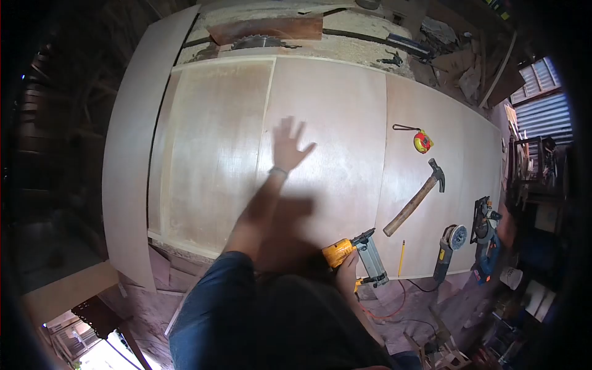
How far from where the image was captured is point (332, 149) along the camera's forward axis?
58.9 centimetres

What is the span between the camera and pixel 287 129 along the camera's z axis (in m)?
0.59

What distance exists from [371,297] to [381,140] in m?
1.43

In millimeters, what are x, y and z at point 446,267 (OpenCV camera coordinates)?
(657, 324, 537)

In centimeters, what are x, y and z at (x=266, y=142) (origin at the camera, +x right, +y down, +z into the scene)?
(-7.5, -15.7, 60.0)

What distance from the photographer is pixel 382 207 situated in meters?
0.59

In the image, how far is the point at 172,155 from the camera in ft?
2.20

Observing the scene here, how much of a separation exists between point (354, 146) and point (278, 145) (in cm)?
24.8

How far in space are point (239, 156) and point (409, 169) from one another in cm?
61.1

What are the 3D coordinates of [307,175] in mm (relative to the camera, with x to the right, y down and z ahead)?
(58, -47, 601)

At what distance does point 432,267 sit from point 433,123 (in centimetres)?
60.2

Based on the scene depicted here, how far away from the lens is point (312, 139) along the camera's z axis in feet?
1.93

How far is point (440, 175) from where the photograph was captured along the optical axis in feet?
1.80

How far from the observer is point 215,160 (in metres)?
0.66

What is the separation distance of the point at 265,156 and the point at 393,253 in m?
0.58

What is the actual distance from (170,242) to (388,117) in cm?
100.1

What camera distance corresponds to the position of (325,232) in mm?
614

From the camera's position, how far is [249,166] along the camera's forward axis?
2.144 feet
